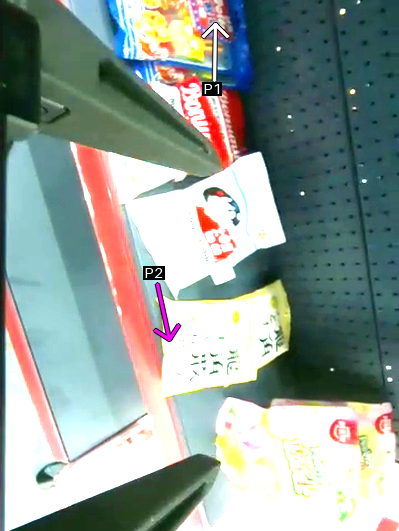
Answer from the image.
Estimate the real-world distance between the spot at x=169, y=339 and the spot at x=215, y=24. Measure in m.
Around 0.447 meters

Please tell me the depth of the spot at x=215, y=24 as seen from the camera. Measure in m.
Around 0.537 meters

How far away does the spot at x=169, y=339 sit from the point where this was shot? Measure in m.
Around 0.471 meters

